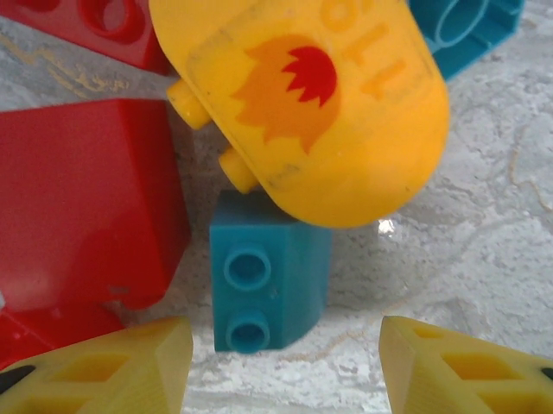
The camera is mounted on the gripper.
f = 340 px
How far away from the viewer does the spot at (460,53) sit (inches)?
3.3
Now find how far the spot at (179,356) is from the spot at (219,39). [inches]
2.9
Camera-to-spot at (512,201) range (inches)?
4.1
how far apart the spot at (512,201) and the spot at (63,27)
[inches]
4.9
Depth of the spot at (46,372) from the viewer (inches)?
2.4
